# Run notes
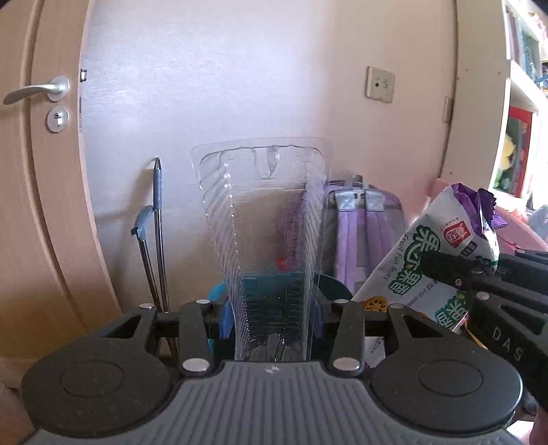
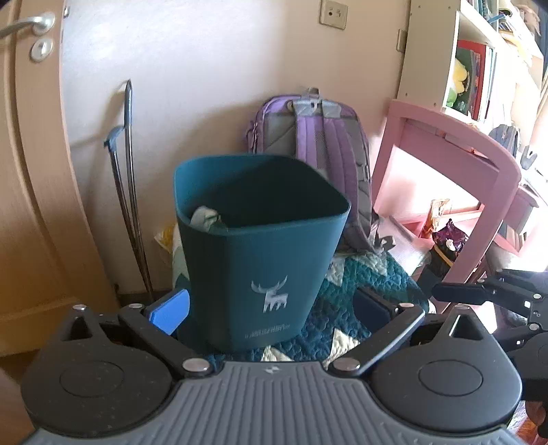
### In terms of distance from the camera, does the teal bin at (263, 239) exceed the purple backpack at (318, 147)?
No

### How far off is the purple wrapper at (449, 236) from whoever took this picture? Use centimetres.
Approx. 92.6 cm

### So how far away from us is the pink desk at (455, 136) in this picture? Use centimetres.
Approx. 51.7 cm

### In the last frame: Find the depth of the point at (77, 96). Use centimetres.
Approx. 44.5 cm

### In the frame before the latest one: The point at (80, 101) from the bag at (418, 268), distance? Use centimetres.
Approx. 59.0 cm

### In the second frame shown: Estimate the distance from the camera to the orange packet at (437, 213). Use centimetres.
Approx. 98.6 cm

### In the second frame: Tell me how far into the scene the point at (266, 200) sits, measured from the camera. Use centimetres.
Approx. 49.3 cm

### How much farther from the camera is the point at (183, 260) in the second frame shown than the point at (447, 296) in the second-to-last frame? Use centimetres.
47.0 cm

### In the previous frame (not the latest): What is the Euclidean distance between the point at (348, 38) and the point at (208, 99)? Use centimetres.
Approx. 37.0 cm

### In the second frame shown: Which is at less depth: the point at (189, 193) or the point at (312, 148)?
The point at (189, 193)

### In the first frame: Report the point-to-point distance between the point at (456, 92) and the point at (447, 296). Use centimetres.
Approx. 77.1 cm

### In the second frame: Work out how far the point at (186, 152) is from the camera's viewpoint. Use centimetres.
Approx. 64.8 cm

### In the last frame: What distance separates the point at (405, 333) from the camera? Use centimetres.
Approx. 6.9 cm

